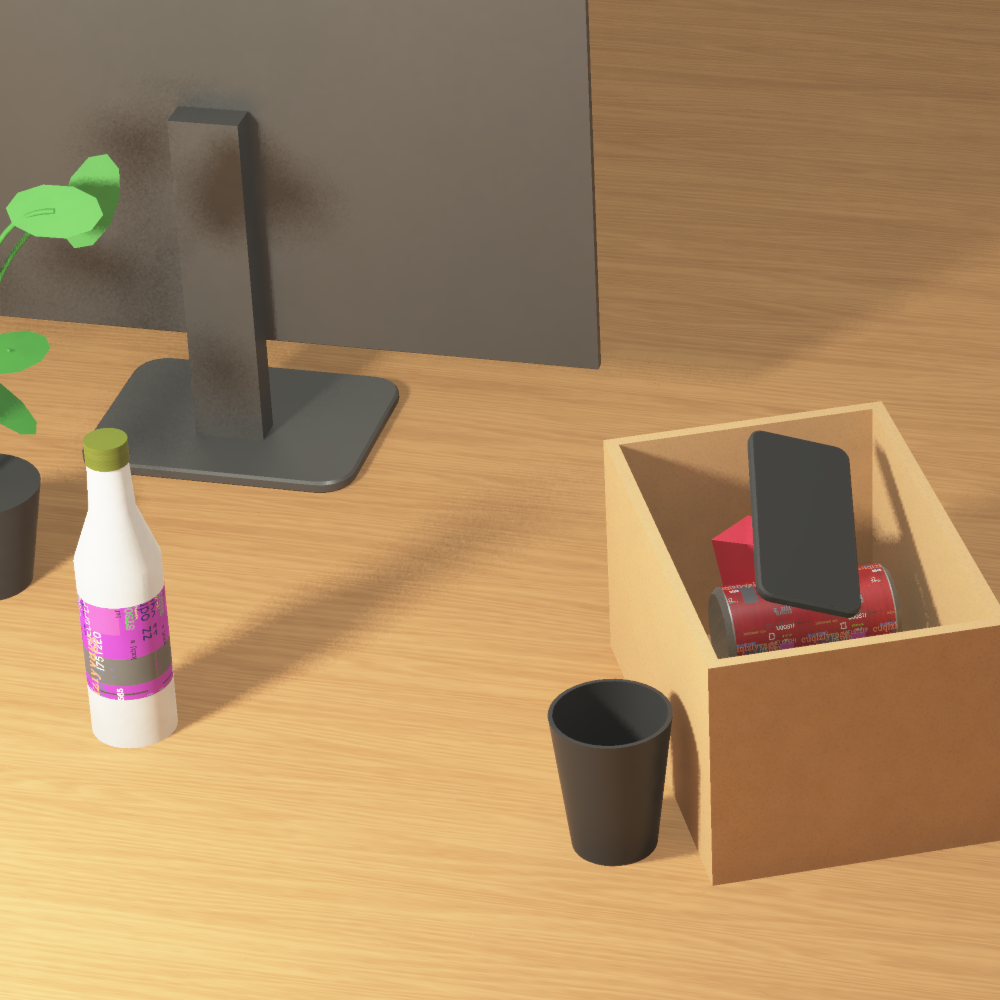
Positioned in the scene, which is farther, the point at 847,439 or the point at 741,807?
the point at 847,439

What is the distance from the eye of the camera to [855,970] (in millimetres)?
2694

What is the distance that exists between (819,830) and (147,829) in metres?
0.455

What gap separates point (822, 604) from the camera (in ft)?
9.259

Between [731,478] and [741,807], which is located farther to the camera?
[731,478]

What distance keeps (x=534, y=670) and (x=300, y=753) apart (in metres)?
0.188

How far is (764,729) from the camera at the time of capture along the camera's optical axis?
272.4 cm

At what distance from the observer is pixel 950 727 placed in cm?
275.3

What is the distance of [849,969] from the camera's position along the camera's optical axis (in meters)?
2.695

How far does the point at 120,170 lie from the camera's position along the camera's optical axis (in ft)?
10.580

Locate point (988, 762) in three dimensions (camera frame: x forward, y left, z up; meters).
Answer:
(2.773, -0.319, -0.172)

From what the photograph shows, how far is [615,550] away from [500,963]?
1.199ft

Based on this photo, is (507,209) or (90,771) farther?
(507,209)

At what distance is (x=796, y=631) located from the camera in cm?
287.8

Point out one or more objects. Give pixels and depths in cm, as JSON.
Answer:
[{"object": "phone", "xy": [803, 524], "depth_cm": 286.6}, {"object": "cup", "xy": [612, 766], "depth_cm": 274.8}]

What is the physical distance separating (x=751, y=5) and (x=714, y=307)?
59.4 centimetres

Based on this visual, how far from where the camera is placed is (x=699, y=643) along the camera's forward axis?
2717 mm

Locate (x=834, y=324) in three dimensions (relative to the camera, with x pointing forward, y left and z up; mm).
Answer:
(3427, -270, 142)
